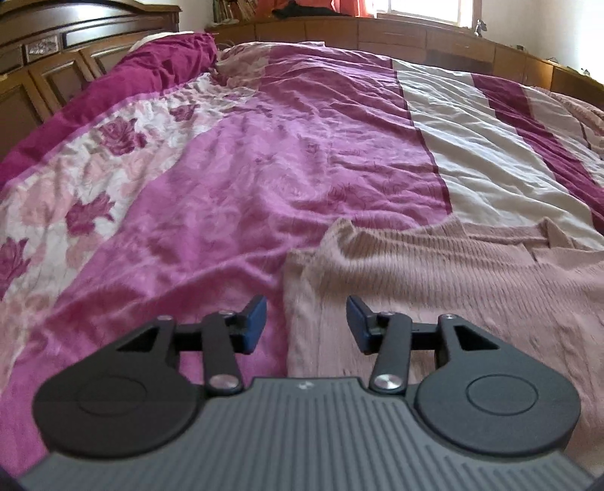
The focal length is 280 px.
(1) Distance of the spot at pixel (299, 328) from the lens?
a: 19.9cm
b: 13.7cm
c: 28.7cm
d: 9.5cm
Solution: a
(2) Distance of the pink knit sweater @ (453, 287) from the lens?
a: 48.1cm
b: 22.7cm
c: 102.0cm
Solution: b
(3) Distance of the spot at pixel (489, 104) from the lens?
a: 64.7cm
b: 93.0cm
Solution: a
